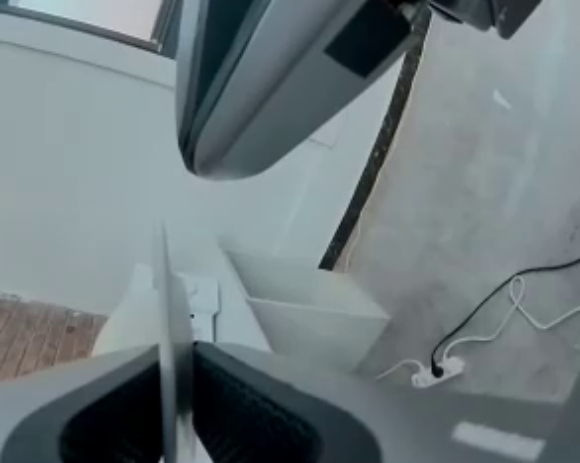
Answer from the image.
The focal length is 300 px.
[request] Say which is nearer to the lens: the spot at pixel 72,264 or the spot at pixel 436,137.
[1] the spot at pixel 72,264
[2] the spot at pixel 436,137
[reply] 1
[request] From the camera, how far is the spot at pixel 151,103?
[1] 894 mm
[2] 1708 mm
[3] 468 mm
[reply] 1
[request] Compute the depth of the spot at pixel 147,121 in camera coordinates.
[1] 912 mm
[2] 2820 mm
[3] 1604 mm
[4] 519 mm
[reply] 1
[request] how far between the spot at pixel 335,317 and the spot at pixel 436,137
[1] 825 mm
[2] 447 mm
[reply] 1
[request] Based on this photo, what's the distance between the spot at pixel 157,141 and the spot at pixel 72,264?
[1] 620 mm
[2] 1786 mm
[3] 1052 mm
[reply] 1
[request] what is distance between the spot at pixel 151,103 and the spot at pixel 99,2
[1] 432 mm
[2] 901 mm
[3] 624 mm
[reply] 3
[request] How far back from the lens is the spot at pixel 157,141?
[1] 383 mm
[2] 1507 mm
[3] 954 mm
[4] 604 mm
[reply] 3
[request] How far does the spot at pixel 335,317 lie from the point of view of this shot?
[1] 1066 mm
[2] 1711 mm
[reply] 1
